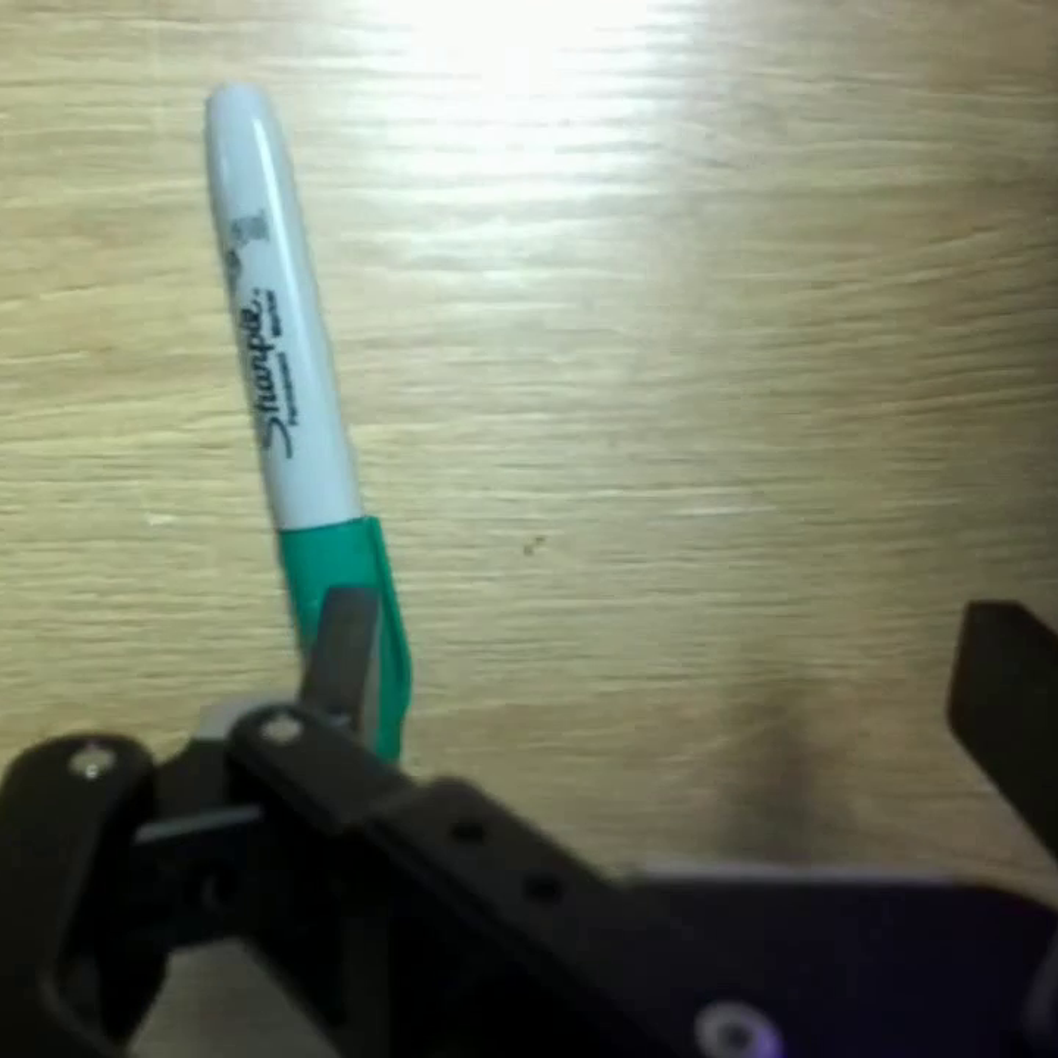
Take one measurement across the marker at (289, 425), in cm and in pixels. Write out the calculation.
True size ≈ 1.8 cm
Endpoints: (254, 434), (340, 414)
Apparent size = √((340 - 254)² + (434 - 414)²) = 88 px
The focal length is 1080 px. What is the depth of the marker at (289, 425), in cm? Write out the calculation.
Depth = focal length · true size / apparent size = 1080 · 1.8 / 88 = 22.1 cm
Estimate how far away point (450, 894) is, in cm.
8.5
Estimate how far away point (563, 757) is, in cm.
24.0
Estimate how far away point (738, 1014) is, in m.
0.070
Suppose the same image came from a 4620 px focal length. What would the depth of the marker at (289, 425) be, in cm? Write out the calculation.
Depth = focal length · true size / apparent size = 4620 · 1.8 / 88 = 94.5 cm
